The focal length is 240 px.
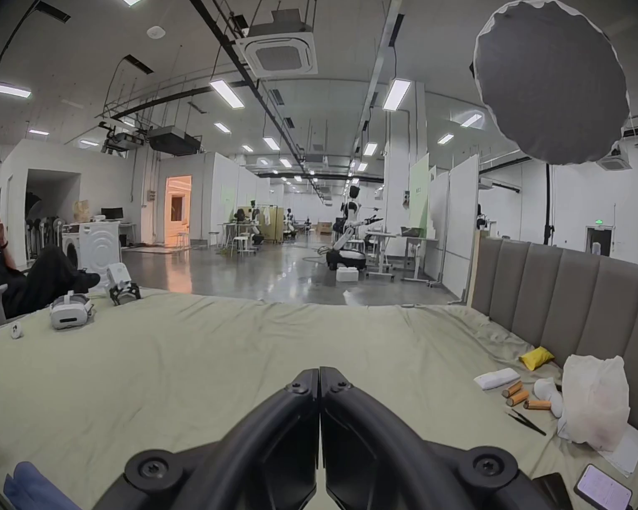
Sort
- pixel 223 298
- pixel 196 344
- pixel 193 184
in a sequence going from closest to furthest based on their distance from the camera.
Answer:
1. pixel 196 344
2. pixel 223 298
3. pixel 193 184

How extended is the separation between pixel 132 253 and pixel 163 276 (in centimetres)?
293.0

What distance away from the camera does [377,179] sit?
6.597 metres

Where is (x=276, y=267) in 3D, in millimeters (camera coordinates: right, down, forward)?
(-796, 231, 4405)

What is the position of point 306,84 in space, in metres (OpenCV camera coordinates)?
(-0.361, -4.735, 5.509)

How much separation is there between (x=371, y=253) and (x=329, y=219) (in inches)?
103.07

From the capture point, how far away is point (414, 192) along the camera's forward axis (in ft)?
13.501

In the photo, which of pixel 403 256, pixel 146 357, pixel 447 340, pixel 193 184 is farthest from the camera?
pixel 193 184

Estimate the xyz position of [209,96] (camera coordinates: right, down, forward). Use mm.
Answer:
(-3084, -4516, 5324)

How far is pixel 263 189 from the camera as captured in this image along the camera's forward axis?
282.42 inches

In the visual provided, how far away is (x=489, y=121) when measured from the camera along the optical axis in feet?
17.172

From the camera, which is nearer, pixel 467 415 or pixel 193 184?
pixel 467 415

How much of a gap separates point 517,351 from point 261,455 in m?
0.850

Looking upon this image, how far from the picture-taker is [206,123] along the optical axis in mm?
6253

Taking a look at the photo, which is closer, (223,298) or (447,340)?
(447,340)

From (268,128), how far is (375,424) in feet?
26.125

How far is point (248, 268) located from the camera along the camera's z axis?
4185 millimetres

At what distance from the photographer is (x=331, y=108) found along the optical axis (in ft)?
20.231

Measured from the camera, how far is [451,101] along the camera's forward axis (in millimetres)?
5208

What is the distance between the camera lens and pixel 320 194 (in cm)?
694.7

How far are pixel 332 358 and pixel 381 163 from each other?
7.107 metres

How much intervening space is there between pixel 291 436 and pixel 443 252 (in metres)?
3.704

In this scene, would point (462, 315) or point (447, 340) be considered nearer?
point (447, 340)
